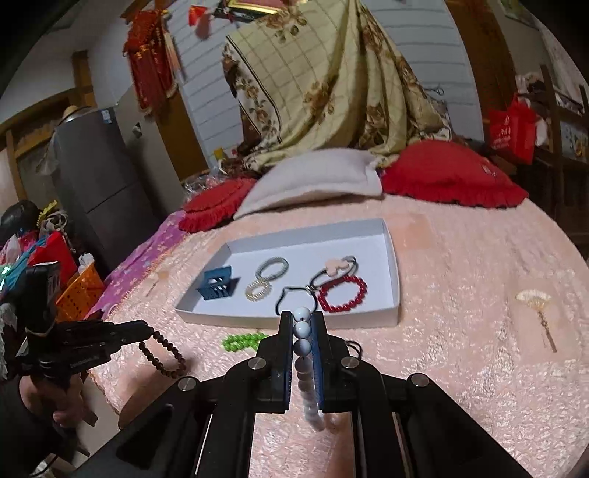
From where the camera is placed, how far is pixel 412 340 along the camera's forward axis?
20.8 centimetres

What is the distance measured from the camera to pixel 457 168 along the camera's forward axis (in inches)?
15.49

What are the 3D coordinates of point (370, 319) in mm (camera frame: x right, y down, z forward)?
(80, 63, 229)

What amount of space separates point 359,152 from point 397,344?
616 mm

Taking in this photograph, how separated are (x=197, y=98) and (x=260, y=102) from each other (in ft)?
1.801

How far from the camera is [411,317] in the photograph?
23.2 cm

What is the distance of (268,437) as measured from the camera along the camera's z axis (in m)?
0.168

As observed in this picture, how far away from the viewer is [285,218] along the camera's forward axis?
572 mm

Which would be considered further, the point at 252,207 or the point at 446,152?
the point at 252,207

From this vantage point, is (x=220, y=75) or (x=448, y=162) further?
(x=220, y=75)

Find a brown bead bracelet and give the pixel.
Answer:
(165, 355)

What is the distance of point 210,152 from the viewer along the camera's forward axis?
135.3 cm

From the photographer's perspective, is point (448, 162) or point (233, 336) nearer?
point (233, 336)

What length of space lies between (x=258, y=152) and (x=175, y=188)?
0.966 m

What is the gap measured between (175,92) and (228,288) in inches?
62.17

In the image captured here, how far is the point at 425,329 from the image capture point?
212mm

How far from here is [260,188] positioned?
639mm

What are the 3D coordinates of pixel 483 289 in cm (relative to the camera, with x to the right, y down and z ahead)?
(23.9, 3.7, 21.6)
